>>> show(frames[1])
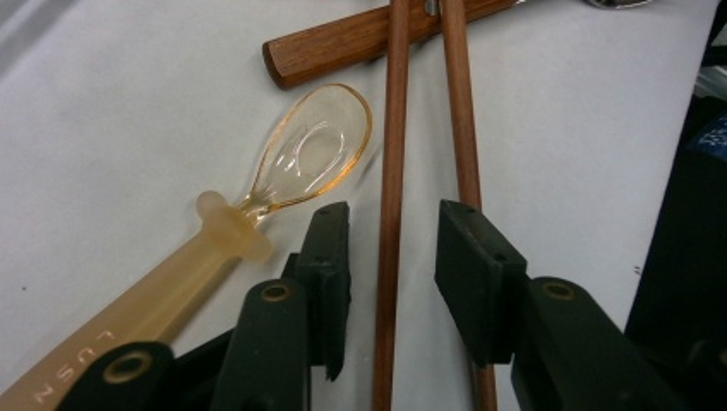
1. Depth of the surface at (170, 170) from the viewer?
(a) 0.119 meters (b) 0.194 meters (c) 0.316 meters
a
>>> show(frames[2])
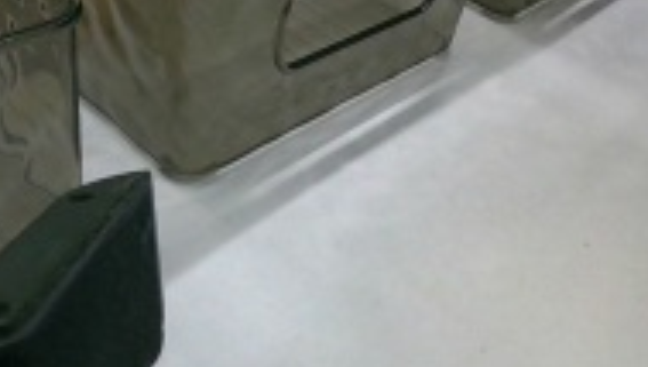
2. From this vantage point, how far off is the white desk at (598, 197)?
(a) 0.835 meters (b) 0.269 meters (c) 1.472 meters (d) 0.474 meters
b
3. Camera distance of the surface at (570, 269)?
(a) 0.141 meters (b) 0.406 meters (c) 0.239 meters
c
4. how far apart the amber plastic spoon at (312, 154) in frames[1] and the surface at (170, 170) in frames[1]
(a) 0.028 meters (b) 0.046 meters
b
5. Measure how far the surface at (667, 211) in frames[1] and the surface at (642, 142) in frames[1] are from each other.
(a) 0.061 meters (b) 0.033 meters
b
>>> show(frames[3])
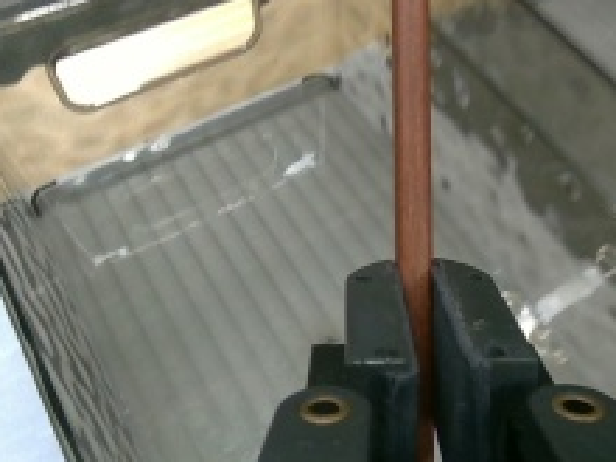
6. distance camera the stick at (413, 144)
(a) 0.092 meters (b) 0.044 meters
a
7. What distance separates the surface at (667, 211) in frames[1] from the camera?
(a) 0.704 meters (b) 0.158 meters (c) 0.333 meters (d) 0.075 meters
b
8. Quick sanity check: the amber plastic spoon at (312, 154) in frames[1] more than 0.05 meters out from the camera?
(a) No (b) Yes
b
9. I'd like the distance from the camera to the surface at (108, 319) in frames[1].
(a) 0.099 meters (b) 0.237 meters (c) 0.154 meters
a
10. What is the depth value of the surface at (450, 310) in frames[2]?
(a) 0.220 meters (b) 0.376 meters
a
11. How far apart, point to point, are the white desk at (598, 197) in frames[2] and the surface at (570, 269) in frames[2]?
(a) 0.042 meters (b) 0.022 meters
a
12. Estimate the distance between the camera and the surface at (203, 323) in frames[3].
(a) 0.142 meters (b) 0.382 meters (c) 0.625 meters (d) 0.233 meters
d
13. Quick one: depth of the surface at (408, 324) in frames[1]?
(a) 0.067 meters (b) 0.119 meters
b
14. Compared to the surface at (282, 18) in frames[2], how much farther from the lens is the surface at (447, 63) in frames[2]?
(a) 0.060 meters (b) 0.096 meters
b
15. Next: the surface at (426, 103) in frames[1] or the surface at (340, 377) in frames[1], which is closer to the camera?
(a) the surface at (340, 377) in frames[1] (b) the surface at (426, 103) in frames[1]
a
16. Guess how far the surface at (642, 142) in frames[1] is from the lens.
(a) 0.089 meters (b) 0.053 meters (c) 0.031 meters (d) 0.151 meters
d
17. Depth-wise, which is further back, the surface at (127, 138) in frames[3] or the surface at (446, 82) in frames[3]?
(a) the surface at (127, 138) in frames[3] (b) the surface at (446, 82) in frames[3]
a
